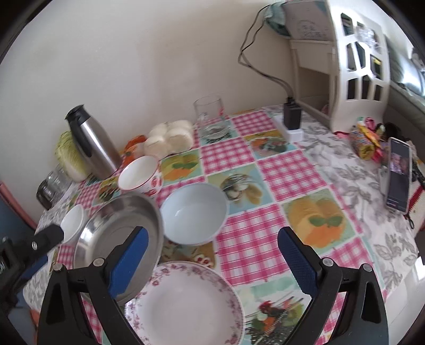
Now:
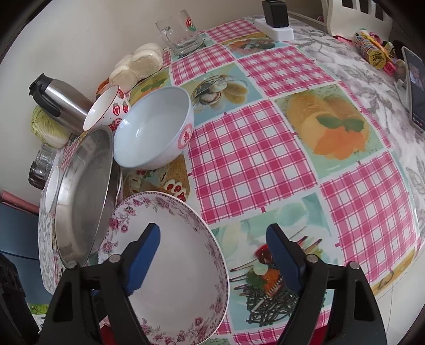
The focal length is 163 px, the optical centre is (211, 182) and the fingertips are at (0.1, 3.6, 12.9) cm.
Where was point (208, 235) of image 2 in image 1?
[231, 294]
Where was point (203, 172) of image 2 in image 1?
[226, 253]
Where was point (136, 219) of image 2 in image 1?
[168, 278]
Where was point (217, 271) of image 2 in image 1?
[234, 317]
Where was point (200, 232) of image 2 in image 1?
[224, 292]
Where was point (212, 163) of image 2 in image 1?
[233, 247]
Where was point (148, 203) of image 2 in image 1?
[184, 269]
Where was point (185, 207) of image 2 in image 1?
[217, 276]
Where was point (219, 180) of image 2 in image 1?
[238, 259]
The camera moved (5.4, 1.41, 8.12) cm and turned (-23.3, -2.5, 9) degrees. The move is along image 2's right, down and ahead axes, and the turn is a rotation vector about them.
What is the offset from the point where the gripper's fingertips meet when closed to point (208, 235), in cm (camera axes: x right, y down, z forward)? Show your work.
In image 1: (231, 294)
Lens distortion: too large to triangulate
Depth ≈ 13.4 cm
Right of the camera ≈ -0.3 cm
Down from the camera ≈ 4.5 cm
Offset = (right, down, depth) - fingertips = (-0.3, 4.5, 13.4) - (0.1, 3.6, 12.9) = (-0.4, 0.9, 0.5) cm
Between the fingers? yes
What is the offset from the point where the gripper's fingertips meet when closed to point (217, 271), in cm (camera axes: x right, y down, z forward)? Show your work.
In image 1: (234, 317)
Lens distortion: too large to triangulate
Depth ≈ 13.0 cm
Right of the camera ≈ 0.5 cm
Down from the camera ≈ 7.9 cm
Offset = (right, down, depth) - fingertips = (0.5, 7.9, 13.0) - (0.1, 3.6, 12.9) = (0.4, 4.3, 0.1) cm
Between the fingers? no
